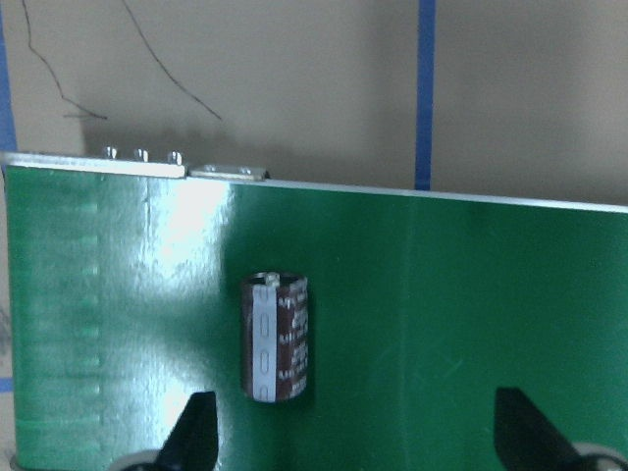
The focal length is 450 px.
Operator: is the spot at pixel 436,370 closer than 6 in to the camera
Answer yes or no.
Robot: No.
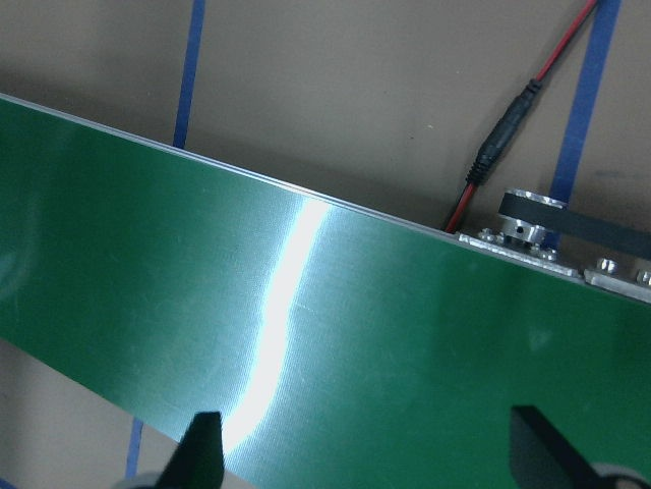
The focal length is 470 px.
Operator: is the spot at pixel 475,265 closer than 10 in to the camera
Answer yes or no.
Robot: Yes.
